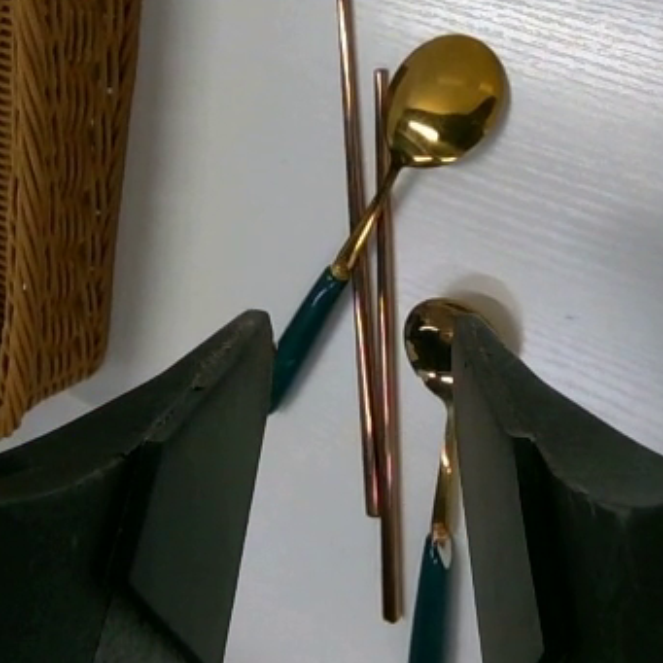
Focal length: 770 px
From the camera's view, the hand is located, with respect to the small spoon near (428, 354), on the left.
Horizontally, the gripper falls on this side of the large spoon near (446, 98) in the photo: left
In image terms, the vertical direction the large spoon near (446, 98) must move to reach the small spoon near (428, 354) is down.
